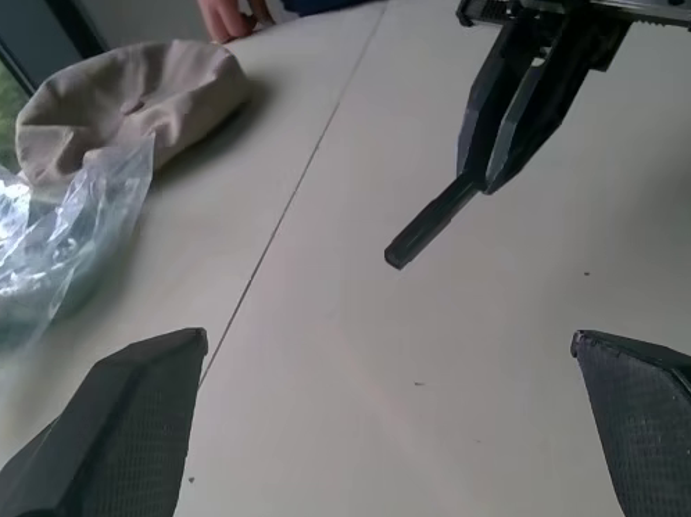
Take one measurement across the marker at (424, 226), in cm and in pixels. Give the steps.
Physical span ~ 4.5 cm
Endpoints: (388, 263), (473, 179)
Span in pixels = sqrt((473 - 388)**2 + (263 - 179)**2) = 120 px
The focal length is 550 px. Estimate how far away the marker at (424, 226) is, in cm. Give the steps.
Depth = focal length * physical span / span in pixels = 550 * 4.5 / 120 = 20.6 cm
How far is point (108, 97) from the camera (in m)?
0.473
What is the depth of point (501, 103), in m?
0.205
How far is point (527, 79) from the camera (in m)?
0.196
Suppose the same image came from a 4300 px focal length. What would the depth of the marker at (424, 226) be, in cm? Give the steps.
Depth = focal length * physical span / span in pixels = 4300 * 4.5 / 120 = 161.2 cm
